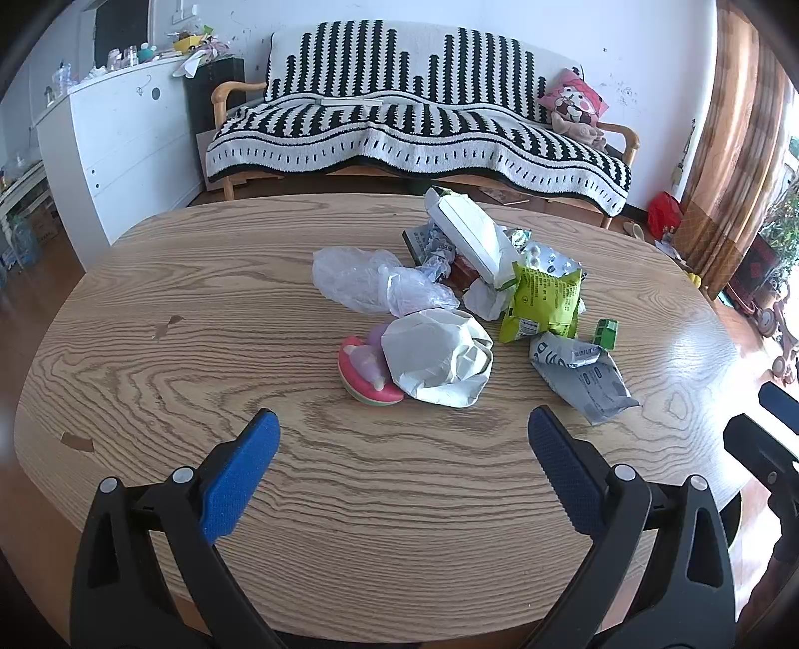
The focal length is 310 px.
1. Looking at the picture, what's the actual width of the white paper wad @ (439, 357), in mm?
77 mm
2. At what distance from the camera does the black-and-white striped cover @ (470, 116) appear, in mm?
937 mm
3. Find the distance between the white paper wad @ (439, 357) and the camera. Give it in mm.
192 mm
